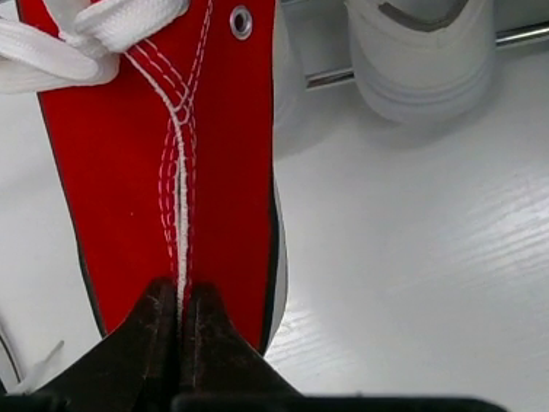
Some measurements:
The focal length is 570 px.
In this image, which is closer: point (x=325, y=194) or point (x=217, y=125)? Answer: Point (x=217, y=125) is in front.
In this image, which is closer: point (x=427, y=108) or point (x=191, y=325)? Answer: Point (x=191, y=325) is in front.
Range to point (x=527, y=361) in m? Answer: Estimated at 0.316 meters.
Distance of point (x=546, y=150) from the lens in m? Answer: About 0.331 meters.
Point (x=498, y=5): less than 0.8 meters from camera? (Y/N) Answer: Y
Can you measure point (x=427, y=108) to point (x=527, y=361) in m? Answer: My estimate is 0.146 meters.
